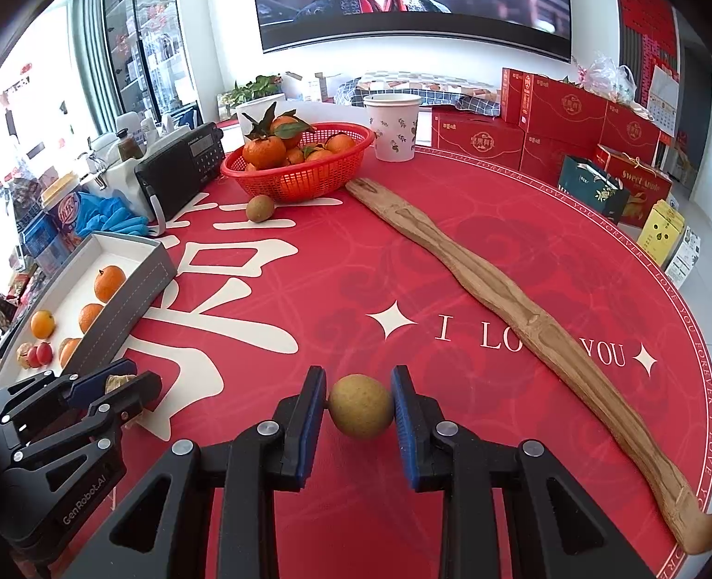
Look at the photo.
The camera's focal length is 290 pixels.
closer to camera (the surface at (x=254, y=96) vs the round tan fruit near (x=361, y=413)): The round tan fruit near (x=361, y=413).
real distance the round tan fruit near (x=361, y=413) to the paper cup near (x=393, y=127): 32 centimetres.
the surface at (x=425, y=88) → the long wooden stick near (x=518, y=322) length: 143 centimetres.
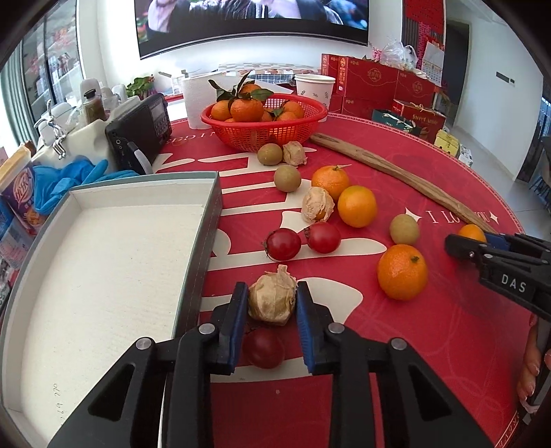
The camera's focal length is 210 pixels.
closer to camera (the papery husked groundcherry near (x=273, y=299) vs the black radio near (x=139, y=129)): The papery husked groundcherry.
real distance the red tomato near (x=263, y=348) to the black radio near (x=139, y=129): 28 centimetres.
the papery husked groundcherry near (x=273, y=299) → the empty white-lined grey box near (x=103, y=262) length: 16 centimetres.
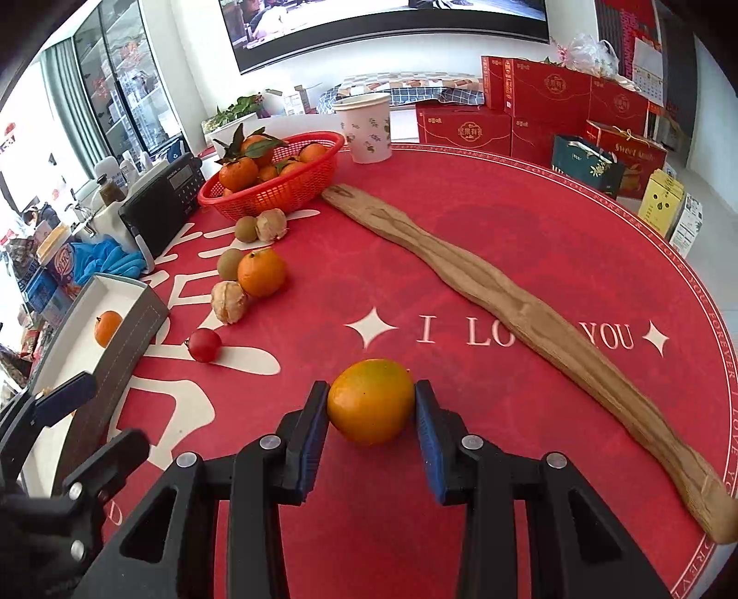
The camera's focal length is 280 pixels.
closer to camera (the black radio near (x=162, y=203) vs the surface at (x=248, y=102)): The black radio near (x=162, y=203).
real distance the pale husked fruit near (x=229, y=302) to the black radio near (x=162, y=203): 25 centimetres.
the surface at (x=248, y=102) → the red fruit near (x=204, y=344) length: 190 centimetres.
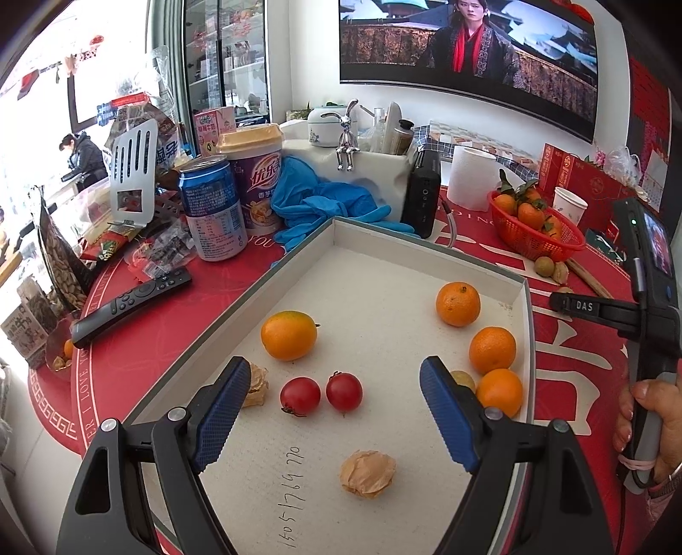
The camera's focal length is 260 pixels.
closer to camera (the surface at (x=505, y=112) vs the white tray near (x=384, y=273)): The white tray near (x=384, y=273).
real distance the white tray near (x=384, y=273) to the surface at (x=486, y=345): 12 centimetres.
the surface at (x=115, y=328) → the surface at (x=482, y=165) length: 54 centimetres.
